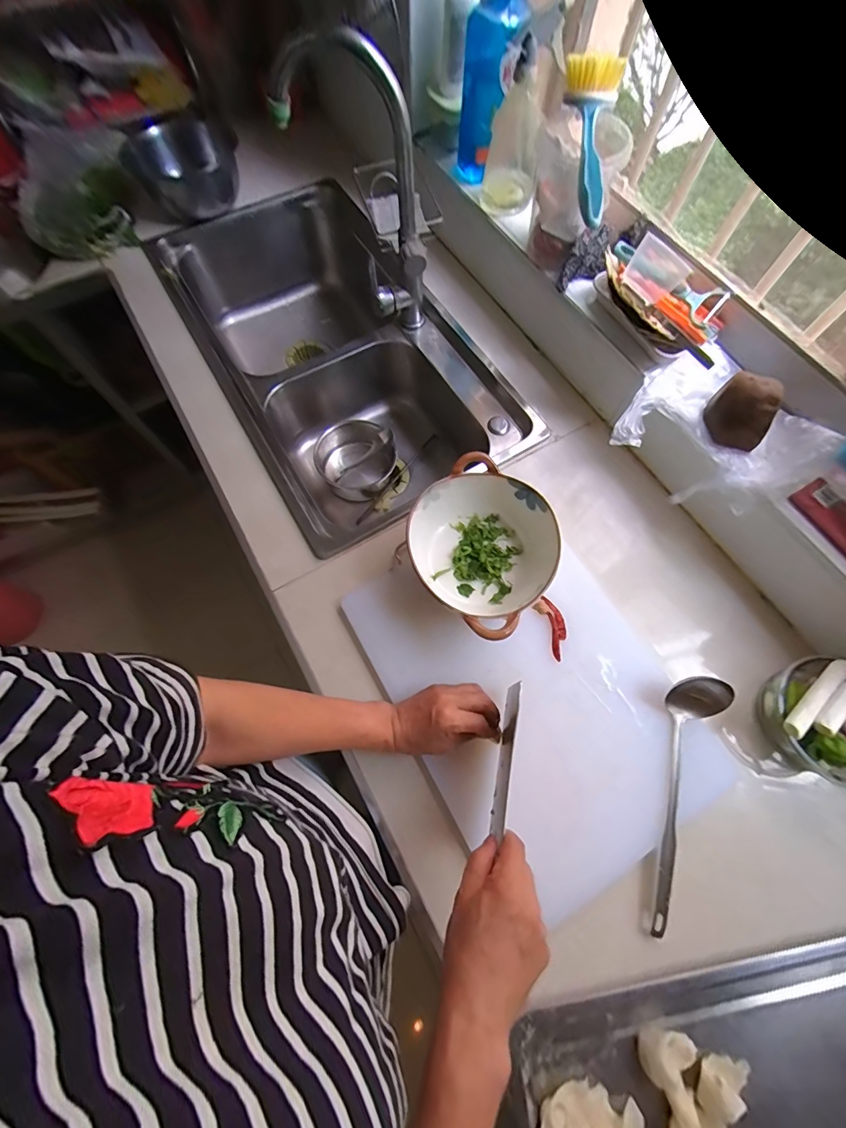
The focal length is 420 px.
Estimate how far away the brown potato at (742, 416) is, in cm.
53.0
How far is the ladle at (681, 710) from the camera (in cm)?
47.9
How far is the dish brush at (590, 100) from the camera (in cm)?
48.7
